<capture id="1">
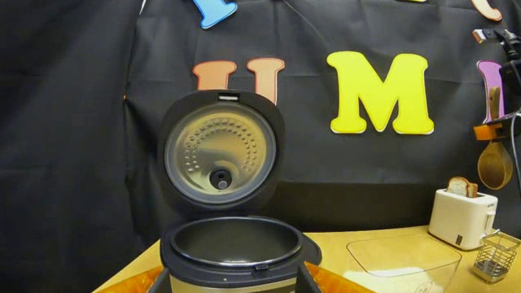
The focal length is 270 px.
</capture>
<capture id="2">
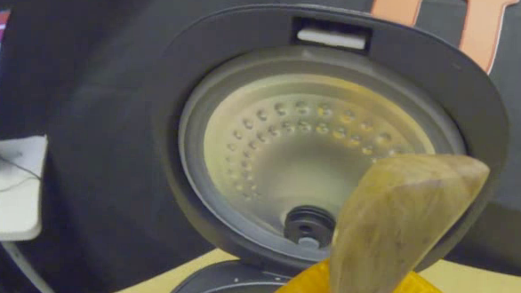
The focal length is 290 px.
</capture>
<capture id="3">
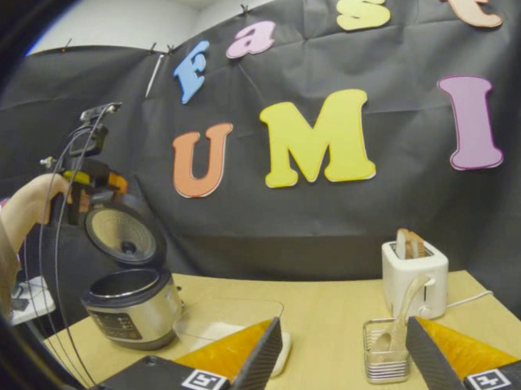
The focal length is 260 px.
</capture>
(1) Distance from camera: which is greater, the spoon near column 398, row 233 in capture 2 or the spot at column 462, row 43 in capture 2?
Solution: the spot at column 462, row 43 in capture 2
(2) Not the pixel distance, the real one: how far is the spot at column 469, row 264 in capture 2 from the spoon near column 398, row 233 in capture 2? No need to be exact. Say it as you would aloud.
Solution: sixty-two centimetres
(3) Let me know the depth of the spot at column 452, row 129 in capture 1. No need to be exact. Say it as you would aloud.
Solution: sixty-four centimetres
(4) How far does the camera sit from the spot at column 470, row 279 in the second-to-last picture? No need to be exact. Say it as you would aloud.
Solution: thirty-nine centimetres
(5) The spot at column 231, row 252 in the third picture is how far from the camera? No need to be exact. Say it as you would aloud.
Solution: ninety-four centimetres
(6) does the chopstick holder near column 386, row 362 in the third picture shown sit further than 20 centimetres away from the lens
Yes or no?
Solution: yes
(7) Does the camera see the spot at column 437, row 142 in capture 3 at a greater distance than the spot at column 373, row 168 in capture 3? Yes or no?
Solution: no
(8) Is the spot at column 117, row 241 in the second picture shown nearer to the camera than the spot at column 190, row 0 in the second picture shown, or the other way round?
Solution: the spot at column 190, row 0 in the second picture shown
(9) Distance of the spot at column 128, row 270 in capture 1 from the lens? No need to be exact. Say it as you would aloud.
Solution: forty-two centimetres
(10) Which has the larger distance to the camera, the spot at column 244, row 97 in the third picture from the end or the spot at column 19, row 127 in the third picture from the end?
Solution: the spot at column 19, row 127 in the third picture from the end
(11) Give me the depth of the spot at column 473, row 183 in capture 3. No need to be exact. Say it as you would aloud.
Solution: forty-nine centimetres
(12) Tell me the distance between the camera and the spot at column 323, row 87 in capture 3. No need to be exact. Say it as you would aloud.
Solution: seventy-three centimetres
